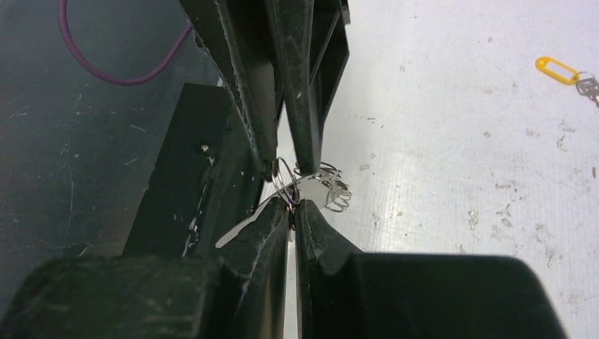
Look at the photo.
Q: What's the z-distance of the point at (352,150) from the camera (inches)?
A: 14 in
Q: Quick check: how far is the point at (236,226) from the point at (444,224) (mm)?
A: 215 mm
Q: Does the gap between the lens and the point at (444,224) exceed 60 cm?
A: No
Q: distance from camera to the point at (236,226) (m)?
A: 0.31 m
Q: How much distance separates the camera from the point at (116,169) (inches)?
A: 15 in
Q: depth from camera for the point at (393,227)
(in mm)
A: 321 mm
